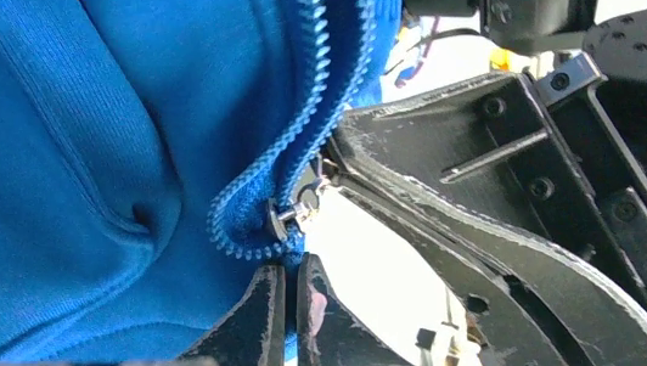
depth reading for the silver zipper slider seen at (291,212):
5.3 inches.
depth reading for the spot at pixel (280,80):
4.9 inches.
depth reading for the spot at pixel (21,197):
5.1 inches.
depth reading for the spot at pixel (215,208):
5.1 inches.
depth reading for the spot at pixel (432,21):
21.5 inches.
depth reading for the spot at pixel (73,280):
5.6 inches.
